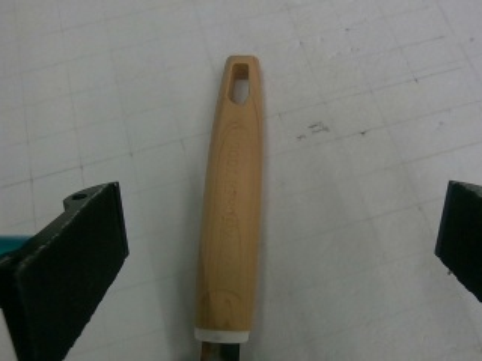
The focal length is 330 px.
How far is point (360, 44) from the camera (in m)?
0.166
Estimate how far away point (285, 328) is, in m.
0.129
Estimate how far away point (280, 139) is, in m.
0.152
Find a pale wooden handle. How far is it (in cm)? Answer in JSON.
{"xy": [226, 276], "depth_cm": 11.7}
